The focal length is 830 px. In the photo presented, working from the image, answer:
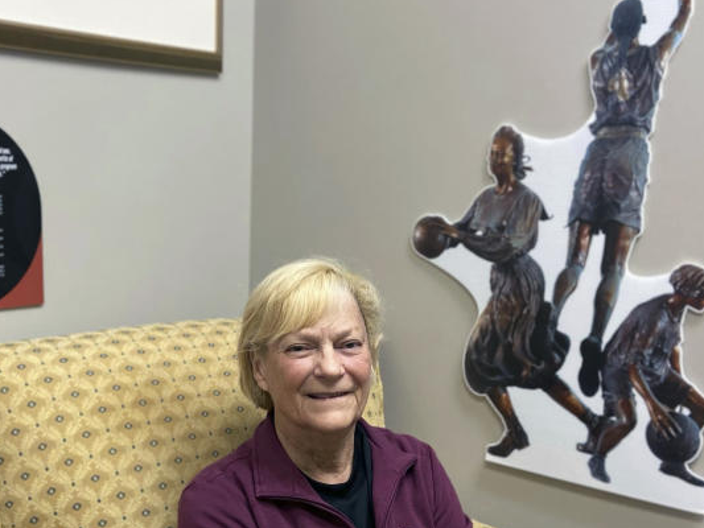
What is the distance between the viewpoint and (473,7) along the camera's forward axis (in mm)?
1816

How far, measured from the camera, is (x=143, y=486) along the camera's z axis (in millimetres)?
1484

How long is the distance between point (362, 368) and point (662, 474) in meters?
0.67

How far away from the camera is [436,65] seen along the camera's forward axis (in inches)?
73.5

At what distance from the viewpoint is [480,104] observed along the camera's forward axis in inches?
71.3

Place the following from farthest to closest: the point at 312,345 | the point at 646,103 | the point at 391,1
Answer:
the point at 391,1 > the point at 646,103 > the point at 312,345

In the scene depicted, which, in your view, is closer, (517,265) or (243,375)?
(243,375)

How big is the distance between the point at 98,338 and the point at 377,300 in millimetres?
576

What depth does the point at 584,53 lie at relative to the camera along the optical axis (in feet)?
5.52

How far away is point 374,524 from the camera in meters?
1.38

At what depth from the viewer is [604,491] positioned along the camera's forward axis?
1.69 metres

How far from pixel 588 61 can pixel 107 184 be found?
39.9 inches

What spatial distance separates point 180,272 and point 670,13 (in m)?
1.16

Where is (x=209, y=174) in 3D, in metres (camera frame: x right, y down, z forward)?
(-0.35, -0.22, 2.05)

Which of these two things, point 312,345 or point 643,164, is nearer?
point 312,345

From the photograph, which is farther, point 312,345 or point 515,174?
point 515,174

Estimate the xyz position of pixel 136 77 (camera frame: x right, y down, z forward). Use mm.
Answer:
(-479, -412, 1840)

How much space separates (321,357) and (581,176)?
0.69 meters

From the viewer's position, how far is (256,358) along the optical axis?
56.1 inches

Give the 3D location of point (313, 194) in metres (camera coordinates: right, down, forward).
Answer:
(-0.10, -0.17, 2.07)

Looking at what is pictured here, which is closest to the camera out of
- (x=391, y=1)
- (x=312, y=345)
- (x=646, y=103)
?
(x=312, y=345)

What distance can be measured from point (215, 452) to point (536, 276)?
0.75 metres

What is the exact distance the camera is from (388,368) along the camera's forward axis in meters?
1.99
